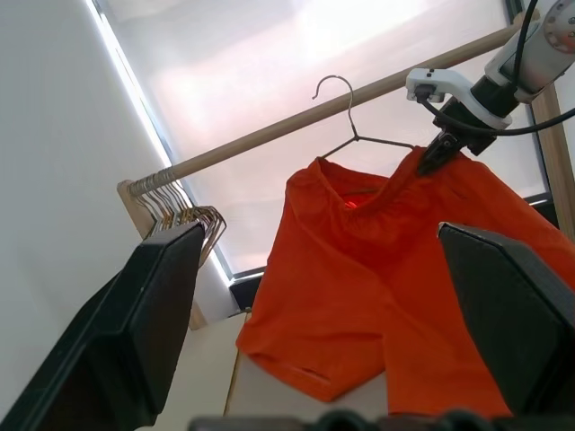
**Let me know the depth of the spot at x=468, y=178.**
406mm

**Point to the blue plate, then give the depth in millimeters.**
Blue plate not visible

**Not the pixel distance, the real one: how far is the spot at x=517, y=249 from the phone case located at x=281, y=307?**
No phone case visible

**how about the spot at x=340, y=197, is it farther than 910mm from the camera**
No

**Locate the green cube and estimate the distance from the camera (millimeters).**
No green cube in view

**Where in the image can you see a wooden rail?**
x=292, y=123

